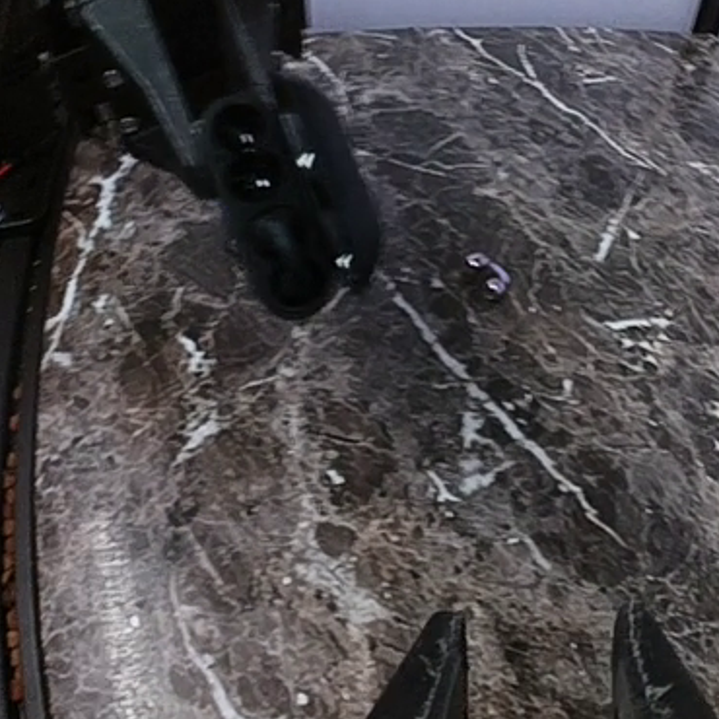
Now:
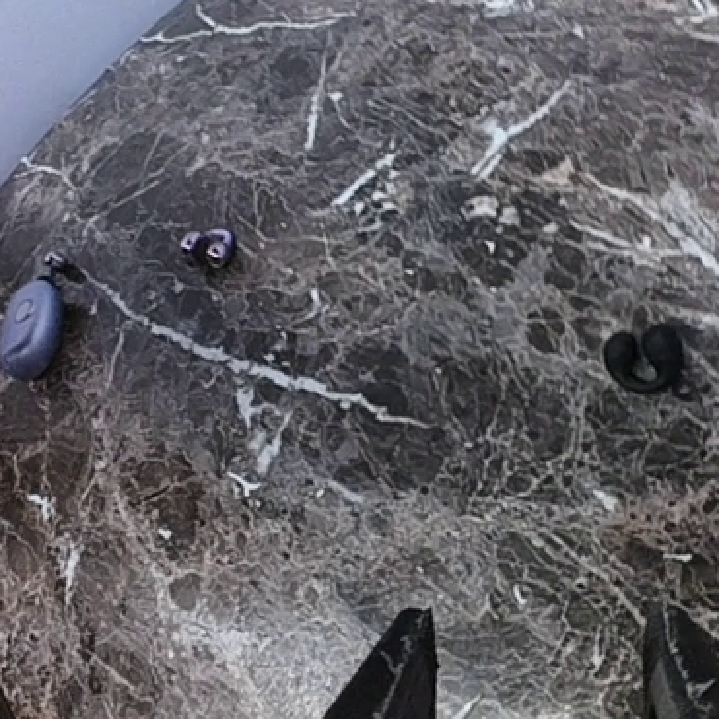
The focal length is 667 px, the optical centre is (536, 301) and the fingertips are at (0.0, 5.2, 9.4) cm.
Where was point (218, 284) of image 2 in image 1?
[478, 311]
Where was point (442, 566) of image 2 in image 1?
[592, 652]
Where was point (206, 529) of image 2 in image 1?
[385, 502]
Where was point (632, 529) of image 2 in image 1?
out of view
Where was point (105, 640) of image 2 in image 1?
[210, 522]
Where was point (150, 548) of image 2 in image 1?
[311, 479]
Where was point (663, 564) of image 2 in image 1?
out of view
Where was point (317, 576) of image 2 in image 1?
[481, 602]
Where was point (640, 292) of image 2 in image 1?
out of view
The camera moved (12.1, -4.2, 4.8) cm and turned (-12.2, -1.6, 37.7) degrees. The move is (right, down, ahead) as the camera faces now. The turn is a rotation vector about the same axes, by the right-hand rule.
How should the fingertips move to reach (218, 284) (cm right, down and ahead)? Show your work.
Same point in image 1: (478, 311)
Lens distortion: too large to triangulate
Estimated depth: about 30.3 cm
Right of the camera: about -15.7 cm
Down from the camera: about -0.8 cm
Offset = (right, down, depth) - fingertips = (-15.7, -0.8, 30.3) - (0.0, 5.2, 9.4) = (-15.7, -6.0, 20.9) cm
Between the fingers? no
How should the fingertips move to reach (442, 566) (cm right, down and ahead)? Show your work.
Same point in image 1: (592, 652)
Lens distortion: too large to triangulate
Estimated depth: about 20.3 cm
Right of the camera: about -3.1 cm
Down from the camera: about 8.6 cm
Offset = (right, down, depth) - fingertips = (-3.1, 8.6, 20.3) - (0.0, 5.2, 9.4) = (-3.1, 3.4, 10.9) cm
Between the fingers? no
